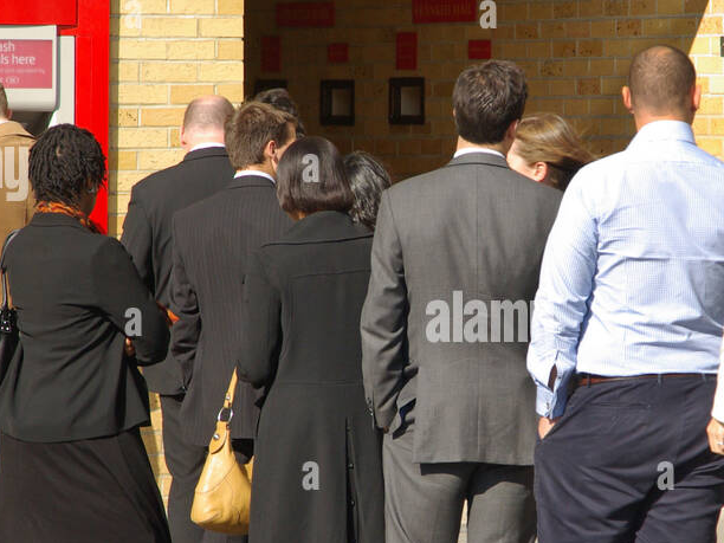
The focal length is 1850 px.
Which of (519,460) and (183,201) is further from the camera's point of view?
(183,201)

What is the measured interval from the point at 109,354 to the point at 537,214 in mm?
1472

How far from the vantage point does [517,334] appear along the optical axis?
555 cm

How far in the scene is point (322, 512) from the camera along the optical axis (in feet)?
19.4

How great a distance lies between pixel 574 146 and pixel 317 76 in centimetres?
706

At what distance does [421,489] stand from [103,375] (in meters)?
1.14

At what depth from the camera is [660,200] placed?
5.31 meters

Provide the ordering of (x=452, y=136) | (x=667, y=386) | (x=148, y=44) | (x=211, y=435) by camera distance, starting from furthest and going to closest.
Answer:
(x=452, y=136)
(x=148, y=44)
(x=211, y=435)
(x=667, y=386)

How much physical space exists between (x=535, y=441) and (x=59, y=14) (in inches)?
175

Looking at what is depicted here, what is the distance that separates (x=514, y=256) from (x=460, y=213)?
0.21 metres

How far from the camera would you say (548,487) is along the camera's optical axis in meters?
5.32

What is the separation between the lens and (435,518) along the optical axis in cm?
559

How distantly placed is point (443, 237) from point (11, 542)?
1.75 m

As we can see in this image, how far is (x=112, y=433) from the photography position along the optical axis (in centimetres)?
599

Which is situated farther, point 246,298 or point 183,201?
point 183,201

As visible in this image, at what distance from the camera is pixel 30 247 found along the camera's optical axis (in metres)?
6.02

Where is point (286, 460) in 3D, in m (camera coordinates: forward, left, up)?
(5.94, 0.24, -0.61)

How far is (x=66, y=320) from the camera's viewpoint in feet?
19.6

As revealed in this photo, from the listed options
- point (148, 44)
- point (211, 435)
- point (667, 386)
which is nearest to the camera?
point (667, 386)

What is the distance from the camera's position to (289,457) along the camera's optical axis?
234 inches

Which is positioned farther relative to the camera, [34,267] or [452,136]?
[452,136]

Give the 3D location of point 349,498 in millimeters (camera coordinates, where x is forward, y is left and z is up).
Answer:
(5942, 41, -732)

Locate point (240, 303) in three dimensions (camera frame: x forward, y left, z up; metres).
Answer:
(6.82, 0.44, -0.12)
